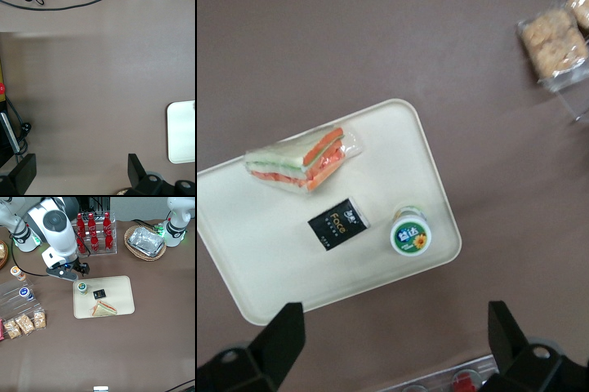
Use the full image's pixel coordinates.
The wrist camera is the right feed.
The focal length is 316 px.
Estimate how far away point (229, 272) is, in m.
0.509
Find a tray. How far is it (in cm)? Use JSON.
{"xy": [277, 269], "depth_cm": 51.0}
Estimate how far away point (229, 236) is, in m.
0.497
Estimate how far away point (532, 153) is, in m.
0.484
